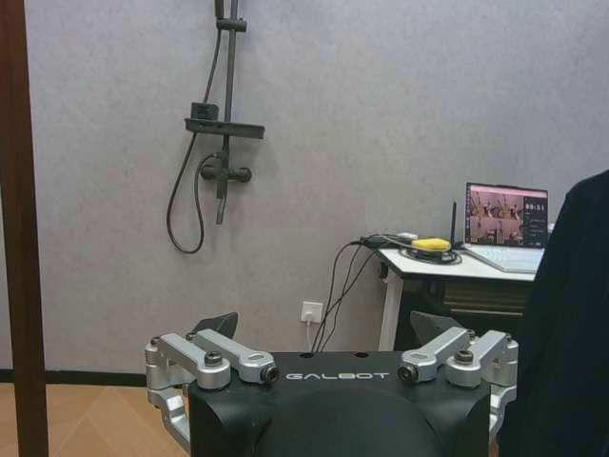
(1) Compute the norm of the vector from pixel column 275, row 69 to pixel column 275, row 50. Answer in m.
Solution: 0.06 meters
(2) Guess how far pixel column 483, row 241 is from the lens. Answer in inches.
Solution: 53 inches
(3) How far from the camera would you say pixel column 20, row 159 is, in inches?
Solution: 26 inches
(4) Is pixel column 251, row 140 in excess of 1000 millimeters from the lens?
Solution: yep
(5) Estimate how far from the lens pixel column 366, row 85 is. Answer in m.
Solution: 1.44 meters
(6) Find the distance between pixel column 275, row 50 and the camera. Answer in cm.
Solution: 139 centimeters
